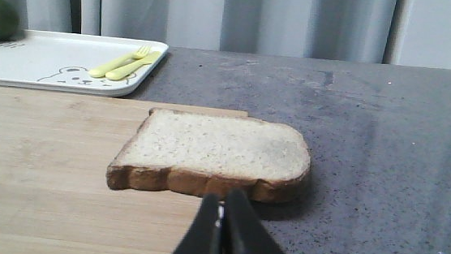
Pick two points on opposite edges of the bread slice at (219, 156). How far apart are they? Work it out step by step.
True span ≈ 13.5 cm
Edge pixels: (122, 147), (309, 165)
Span in the image = √((309 - 122)² + (165 - 147)²) = 188 px
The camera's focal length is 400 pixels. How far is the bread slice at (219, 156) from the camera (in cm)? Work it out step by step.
Distance from the camera = focal length · true span / span in the image = 400 · 13.5 / 188 = 28.7 cm
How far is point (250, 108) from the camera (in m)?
0.477
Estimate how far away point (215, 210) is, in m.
0.099
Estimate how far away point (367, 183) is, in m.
0.331
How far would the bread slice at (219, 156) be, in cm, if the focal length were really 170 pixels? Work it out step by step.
Distance from the camera = focal length · true span / span in the image = 170 · 13.5 / 188 = 12.2 cm
